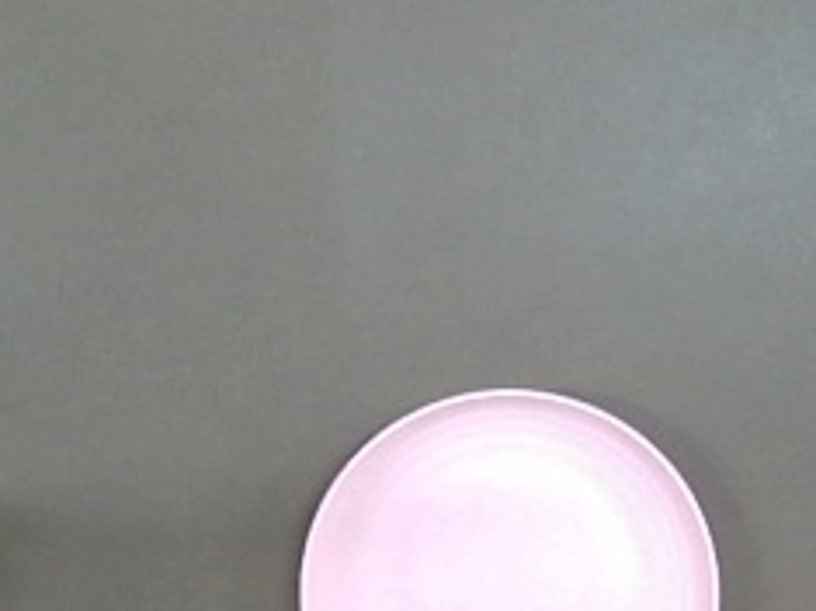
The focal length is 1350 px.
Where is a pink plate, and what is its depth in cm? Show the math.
Pixel: (512, 564)
Endpoints: (303, 593), (717, 593)
Apparent size = 717 - 303 = 414 px
True size ~ 19.6 cm
Distance = focal length * true size / apparent size = 1350 * 19.6 / 414 = 63.9 cm
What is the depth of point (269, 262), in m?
0.64
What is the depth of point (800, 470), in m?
0.65
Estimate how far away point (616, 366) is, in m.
0.65
